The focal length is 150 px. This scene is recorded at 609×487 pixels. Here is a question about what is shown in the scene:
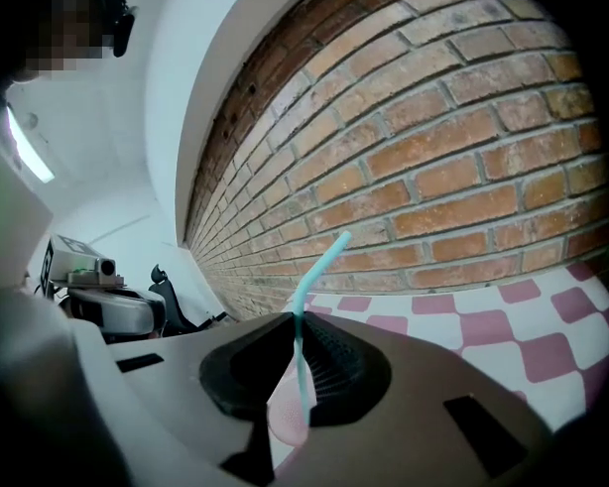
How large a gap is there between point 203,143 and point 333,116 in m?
0.543

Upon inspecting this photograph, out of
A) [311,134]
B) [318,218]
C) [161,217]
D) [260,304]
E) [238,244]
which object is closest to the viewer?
[311,134]

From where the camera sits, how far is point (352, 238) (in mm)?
326

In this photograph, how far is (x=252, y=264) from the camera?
0.702 meters

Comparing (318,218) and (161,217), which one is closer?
(318,218)

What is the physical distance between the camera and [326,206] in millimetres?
330

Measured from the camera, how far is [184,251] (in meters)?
2.043

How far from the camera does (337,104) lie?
0.695 ft

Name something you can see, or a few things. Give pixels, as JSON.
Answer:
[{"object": "thin teal plastic straw", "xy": [319, 264]}, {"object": "pale pink cup", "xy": [286, 415]}, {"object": "red brick wall", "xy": [458, 136]}]

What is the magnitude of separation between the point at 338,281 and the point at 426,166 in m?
0.333

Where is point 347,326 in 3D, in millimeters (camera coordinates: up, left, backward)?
(-53, -27, -87)

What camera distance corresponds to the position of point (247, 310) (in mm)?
1211

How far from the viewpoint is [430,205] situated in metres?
0.204

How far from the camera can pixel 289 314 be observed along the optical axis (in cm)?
10.5

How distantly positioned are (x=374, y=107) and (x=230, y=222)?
684 millimetres

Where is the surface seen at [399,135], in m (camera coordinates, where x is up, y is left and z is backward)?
(0.172, -0.153, -0.185)

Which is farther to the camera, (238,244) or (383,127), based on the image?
(238,244)

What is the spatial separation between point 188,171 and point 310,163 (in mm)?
646
